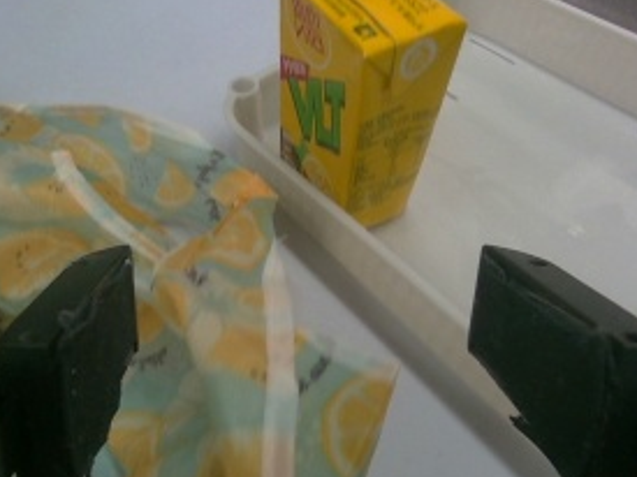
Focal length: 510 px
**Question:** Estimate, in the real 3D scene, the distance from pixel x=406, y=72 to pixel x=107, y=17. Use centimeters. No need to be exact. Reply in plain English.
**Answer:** A straight line from pixel x=406, y=72 to pixel x=107, y=17 would be 28 centimeters long.

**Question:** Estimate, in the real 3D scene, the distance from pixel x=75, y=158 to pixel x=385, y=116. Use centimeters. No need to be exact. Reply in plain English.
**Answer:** A straight line from pixel x=75, y=158 to pixel x=385, y=116 would be 15 centimeters long.

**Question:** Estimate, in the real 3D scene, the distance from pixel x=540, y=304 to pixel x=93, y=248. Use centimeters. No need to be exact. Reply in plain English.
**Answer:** A straight line from pixel x=540, y=304 to pixel x=93, y=248 would be 17 centimeters long.

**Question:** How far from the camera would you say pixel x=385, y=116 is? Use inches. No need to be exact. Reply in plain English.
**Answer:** Pixel x=385, y=116 is at a depth of 7 inches.

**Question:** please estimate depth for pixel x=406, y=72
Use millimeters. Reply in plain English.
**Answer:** Pixel x=406, y=72 sits 176 millimeters from the camera.

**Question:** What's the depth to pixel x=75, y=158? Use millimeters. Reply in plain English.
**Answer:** The range from the camera to pixel x=75, y=158 is 231 millimeters.

